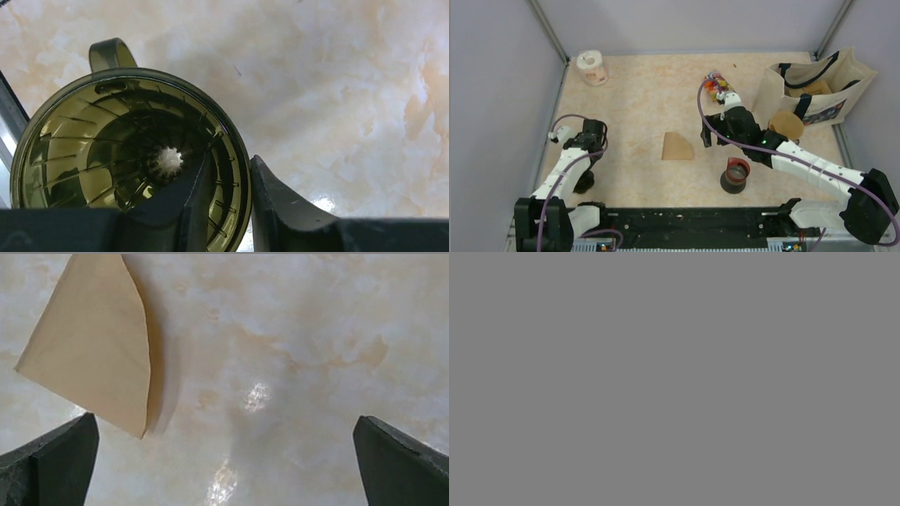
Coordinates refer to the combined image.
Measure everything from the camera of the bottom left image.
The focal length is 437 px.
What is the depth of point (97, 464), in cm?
29.9
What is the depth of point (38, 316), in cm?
31.7
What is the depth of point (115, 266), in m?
0.291
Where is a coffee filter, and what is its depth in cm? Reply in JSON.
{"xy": [98, 335], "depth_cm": 29.0}
